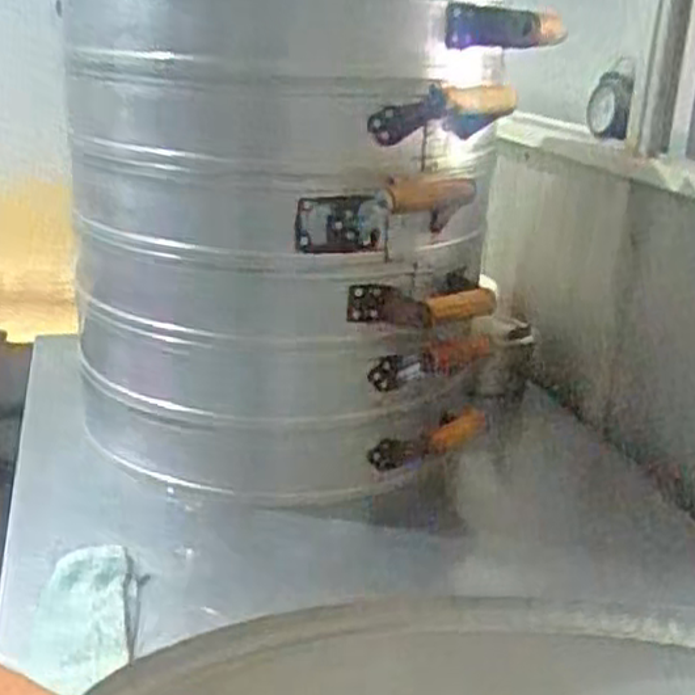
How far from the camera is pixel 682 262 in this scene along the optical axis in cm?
111.4

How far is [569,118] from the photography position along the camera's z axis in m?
1.366

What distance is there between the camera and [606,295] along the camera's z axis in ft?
4.138

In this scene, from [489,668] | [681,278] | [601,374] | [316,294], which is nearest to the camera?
[489,668]

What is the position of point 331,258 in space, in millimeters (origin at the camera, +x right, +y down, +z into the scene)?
(-18, -95, 972)

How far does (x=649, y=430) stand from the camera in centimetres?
122.5

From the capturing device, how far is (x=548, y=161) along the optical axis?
130.2cm

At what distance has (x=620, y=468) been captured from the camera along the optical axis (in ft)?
4.016

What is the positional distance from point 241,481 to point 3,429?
1089mm

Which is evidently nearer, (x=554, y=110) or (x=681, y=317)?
(x=681, y=317)

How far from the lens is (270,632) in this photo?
69.8cm

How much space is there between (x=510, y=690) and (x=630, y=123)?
2.603 ft

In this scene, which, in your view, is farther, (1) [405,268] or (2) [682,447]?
(2) [682,447]

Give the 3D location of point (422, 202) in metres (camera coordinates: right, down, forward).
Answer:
(0.079, -0.152, 0.957)

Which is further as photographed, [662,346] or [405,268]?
[662,346]

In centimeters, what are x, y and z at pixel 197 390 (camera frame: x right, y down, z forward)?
(-17.1, 4.8, 103.2)

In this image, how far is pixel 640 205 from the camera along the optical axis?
117.8 centimetres

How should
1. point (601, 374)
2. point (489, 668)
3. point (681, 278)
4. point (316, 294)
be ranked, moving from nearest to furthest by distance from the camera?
point (489, 668)
point (316, 294)
point (681, 278)
point (601, 374)

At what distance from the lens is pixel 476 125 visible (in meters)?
1.016

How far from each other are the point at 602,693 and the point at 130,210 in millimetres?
661

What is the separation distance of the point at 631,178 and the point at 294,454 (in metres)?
0.575

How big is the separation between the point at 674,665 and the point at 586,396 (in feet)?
2.030

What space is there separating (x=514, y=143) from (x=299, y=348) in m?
0.632
